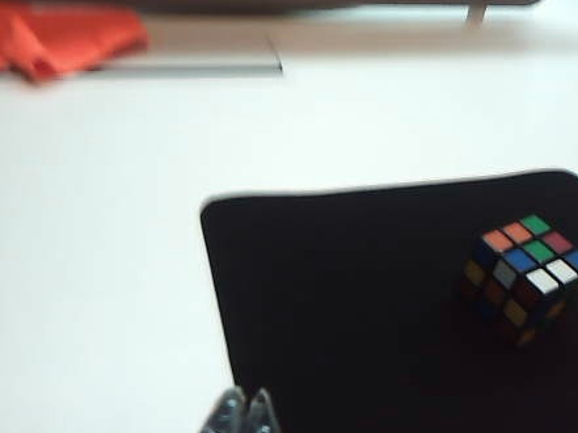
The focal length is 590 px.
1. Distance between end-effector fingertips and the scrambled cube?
0.321m.
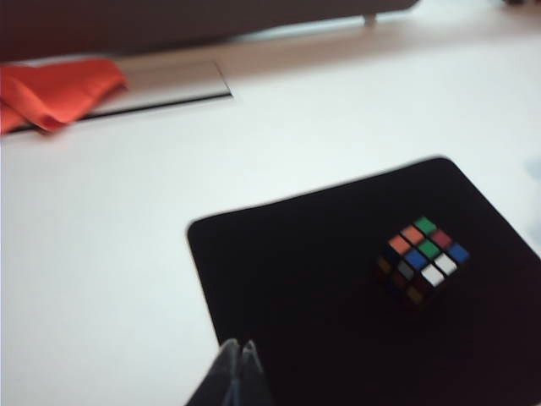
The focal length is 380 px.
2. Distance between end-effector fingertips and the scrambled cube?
0.289m.
